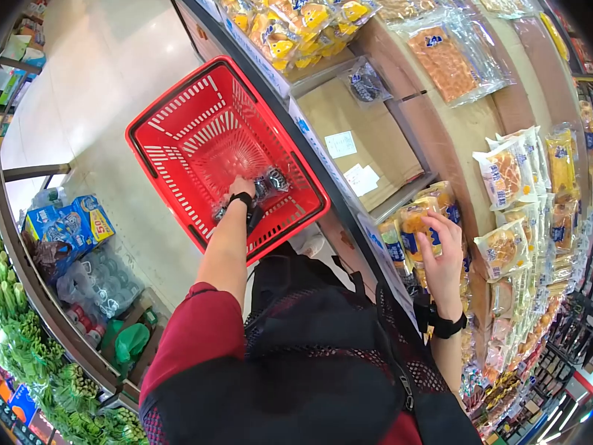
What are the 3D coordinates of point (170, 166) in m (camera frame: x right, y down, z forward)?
(-0.349, -0.159, 0.550)

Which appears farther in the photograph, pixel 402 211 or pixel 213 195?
pixel 213 195

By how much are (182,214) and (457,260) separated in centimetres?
55.9

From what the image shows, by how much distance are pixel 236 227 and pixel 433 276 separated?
0.339 m

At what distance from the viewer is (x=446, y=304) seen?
0.265 meters

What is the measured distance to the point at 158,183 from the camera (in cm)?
46.4

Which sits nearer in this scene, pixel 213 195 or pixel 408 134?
pixel 408 134

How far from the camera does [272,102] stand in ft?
1.546

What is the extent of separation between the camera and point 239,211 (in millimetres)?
462

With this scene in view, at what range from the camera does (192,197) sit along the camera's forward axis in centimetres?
58.8

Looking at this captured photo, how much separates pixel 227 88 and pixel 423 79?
50.0 centimetres

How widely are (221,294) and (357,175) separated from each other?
36.4 centimetres

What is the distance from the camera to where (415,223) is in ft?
1.290

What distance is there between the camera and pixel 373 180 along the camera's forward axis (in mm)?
475

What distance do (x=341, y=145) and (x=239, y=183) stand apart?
0.887 ft

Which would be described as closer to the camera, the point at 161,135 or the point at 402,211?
the point at 402,211

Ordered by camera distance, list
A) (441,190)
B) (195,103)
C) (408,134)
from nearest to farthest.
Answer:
(441,190) → (408,134) → (195,103)

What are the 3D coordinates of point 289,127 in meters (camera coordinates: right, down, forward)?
(-0.014, -0.214, 0.484)

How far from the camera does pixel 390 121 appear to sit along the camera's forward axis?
1.490 ft

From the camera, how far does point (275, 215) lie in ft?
2.236

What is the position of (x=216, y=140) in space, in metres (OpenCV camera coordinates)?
(-0.268, -0.279, 0.701)

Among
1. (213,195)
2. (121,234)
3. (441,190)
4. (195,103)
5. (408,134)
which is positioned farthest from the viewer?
(121,234)

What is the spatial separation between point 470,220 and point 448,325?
242mm
